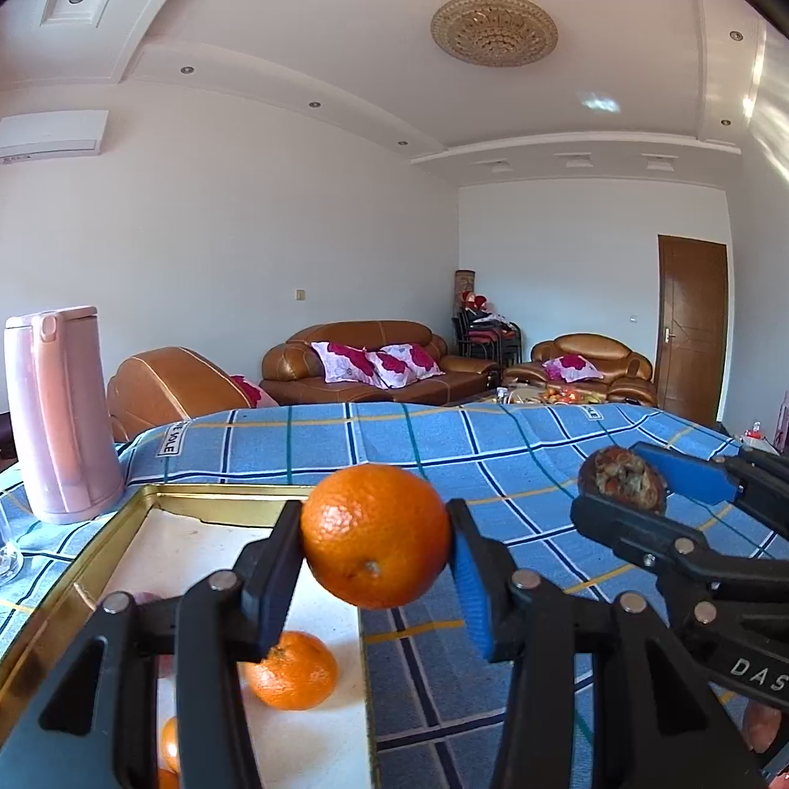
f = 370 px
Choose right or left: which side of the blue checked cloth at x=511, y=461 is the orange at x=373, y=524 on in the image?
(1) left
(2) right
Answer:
1
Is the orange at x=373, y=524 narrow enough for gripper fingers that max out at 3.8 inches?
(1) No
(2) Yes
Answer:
2
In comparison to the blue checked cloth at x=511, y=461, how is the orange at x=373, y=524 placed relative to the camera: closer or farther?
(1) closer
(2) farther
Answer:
1
